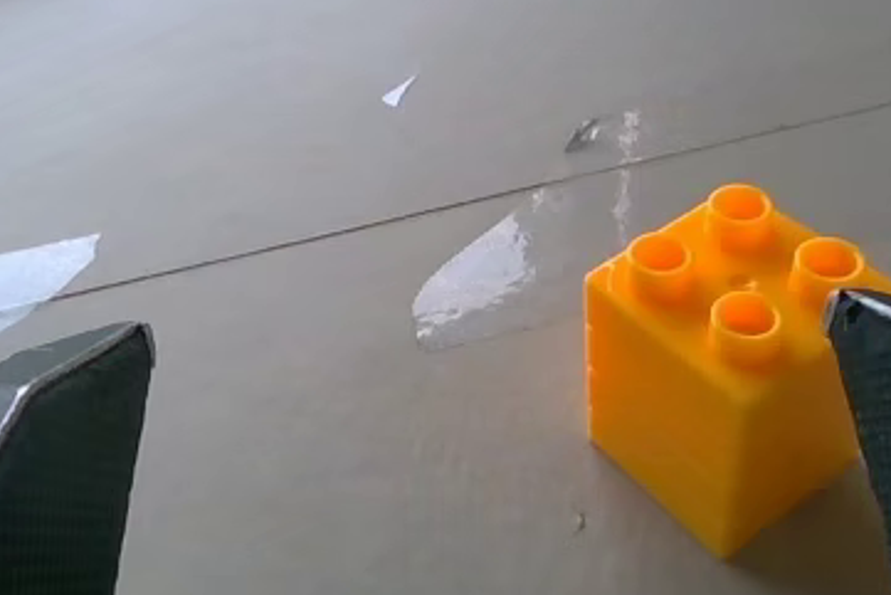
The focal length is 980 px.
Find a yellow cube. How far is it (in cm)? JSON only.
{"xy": [714, 391], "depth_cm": 12.2}
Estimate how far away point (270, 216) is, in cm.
22.6
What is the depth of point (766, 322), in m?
0.12
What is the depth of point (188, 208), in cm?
23.3
